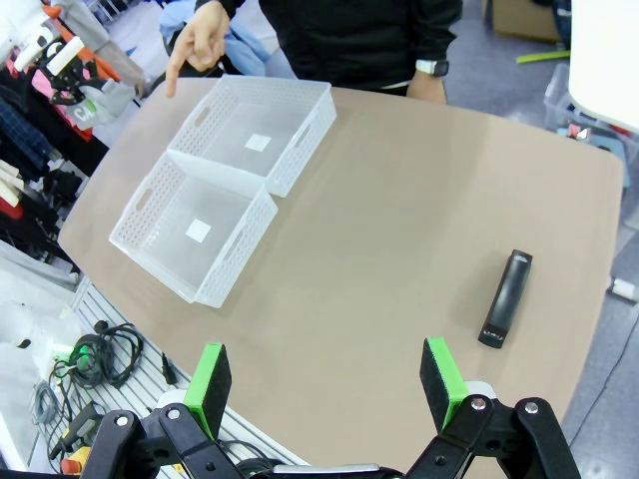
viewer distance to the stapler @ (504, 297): 375 millimeters.
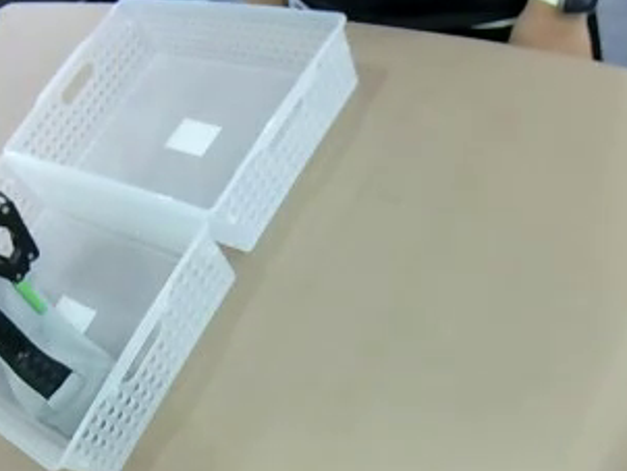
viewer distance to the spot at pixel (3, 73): 944 millimeters.
